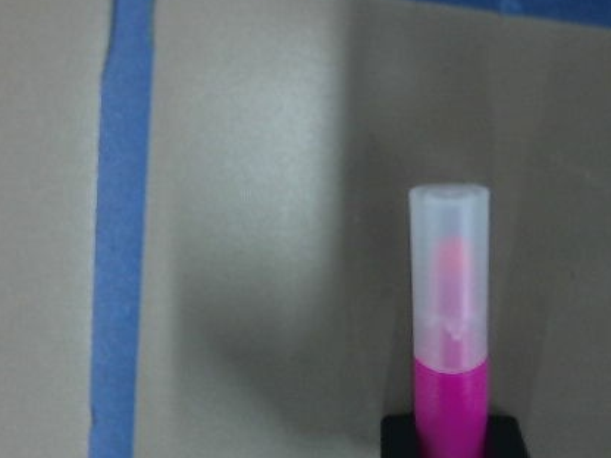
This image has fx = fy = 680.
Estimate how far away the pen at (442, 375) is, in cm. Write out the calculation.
True size ≈ 1.5 cm
Opposite edges: (414, 375), (486, 375)
Size in the image = 486 - 414 = 72 px
Distance = focal length × true size / size in the image = 680 × 1.5 / 72 = 14.2 cm
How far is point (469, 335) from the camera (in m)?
0.141
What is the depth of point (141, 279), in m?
0.146
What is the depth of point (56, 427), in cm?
15.5
